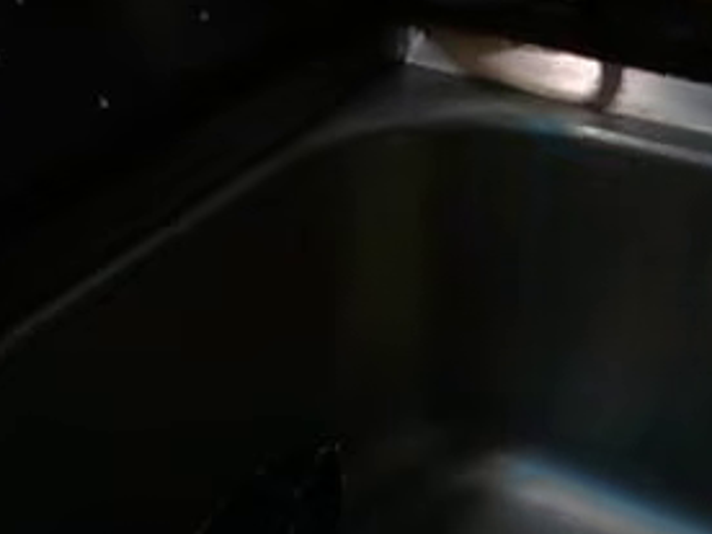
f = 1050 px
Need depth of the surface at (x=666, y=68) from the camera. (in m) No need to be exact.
Approx. 0.39 m.

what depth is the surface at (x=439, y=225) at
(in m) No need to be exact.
Approx. 0.42 m.

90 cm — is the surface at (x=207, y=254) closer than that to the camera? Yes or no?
Yes.

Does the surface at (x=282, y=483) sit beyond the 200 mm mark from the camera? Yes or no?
No.

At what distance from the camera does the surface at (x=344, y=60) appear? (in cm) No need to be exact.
Approx. 42 cm.

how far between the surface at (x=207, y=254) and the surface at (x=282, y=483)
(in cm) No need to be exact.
Approx. 27 cm.

